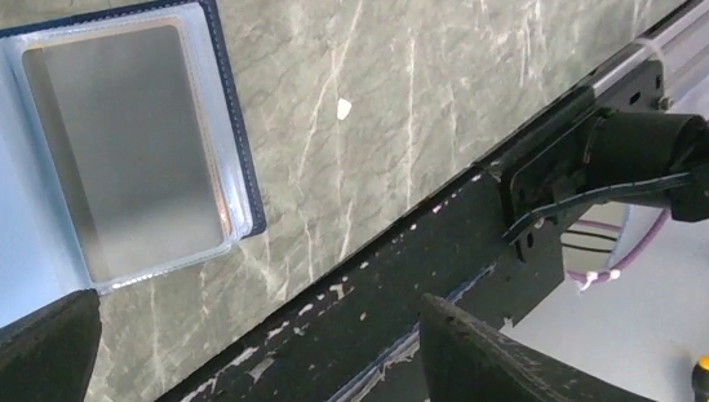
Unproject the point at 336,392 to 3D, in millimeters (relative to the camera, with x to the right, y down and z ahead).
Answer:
(-11, 108, 310)

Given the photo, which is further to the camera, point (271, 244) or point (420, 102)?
point (420, 102)

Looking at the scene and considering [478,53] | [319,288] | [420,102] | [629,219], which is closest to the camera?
[319,288]

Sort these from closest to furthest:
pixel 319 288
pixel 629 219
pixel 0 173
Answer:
pixel 0 173, pixel 319 288, pixel 629 219

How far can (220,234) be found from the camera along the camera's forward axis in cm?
22.0

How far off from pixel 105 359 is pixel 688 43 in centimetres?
51.9

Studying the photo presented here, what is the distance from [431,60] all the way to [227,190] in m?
0.153

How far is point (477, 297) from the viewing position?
1.230ft

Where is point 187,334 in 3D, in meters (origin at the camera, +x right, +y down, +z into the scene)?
(-0.076, 0.061, 0.244)

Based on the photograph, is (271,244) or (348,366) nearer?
(271,244)

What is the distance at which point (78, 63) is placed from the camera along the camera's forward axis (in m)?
0.181

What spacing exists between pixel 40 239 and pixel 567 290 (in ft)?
1.276

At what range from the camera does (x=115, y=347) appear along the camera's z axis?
22.2 cm

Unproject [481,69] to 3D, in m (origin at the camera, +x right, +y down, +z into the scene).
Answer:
(0.073, -0.077, 0.348)

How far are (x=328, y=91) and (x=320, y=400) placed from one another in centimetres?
16.5

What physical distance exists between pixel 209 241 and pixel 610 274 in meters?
0.371

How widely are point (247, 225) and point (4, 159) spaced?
9.7 cm

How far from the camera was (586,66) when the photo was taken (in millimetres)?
425

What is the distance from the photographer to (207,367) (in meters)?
0.256

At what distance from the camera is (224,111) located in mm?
221

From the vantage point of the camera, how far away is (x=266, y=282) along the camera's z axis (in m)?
0.269

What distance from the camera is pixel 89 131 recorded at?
0.187 m
